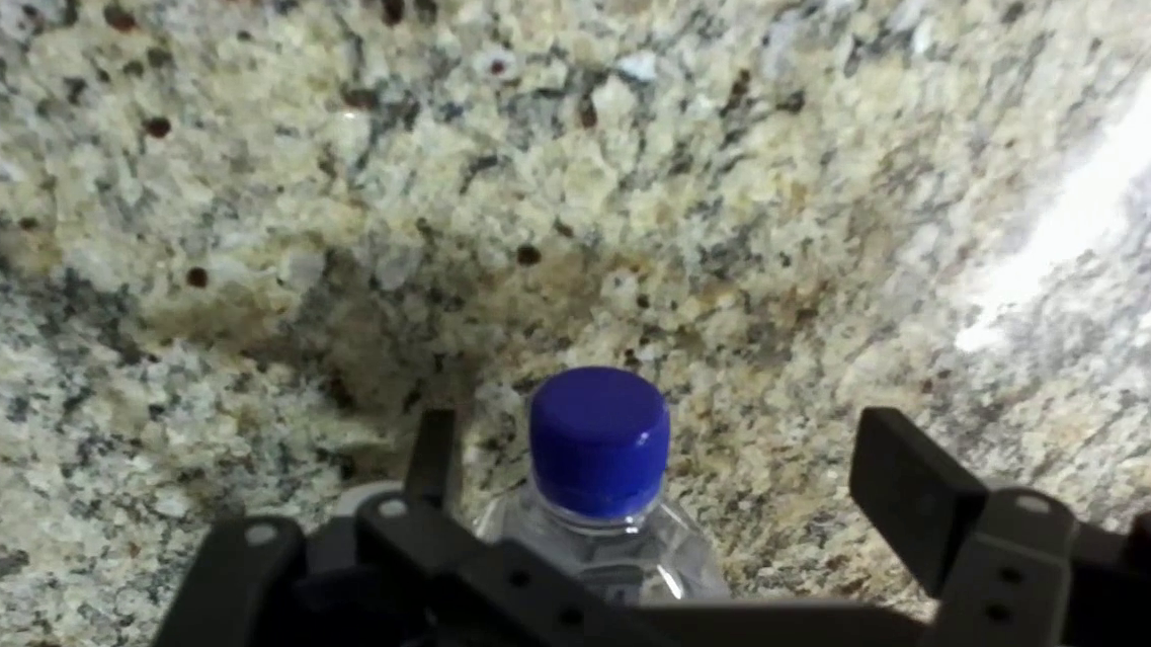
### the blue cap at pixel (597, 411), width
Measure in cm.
2.9

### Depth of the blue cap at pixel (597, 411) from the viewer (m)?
0.153

